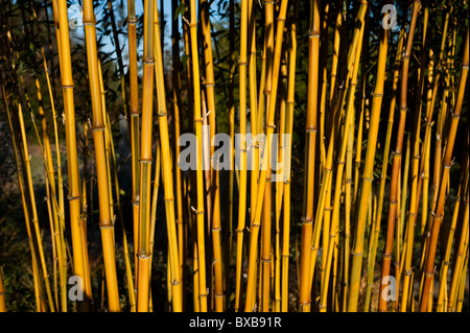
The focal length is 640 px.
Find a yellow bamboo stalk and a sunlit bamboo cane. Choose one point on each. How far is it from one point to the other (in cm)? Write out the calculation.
Yellow bamboo stalk: at (341, 171), depth ~ 233.1 cm
Sunlit bamboo cane: at (367, 175), depth ~ 227.2 cm
Offset across the image ~ 8.4 cm
Depth offset = 233.1 - 227.2 = 5.9 cm
Straight-line distance = sqrt(offset across the image**2 + depth offset**2) = sqrt(8.4**2 + 5.9**2) = 10.3 cm
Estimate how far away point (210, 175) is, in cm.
237.4
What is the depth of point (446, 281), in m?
2.763
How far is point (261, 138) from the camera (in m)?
2.206
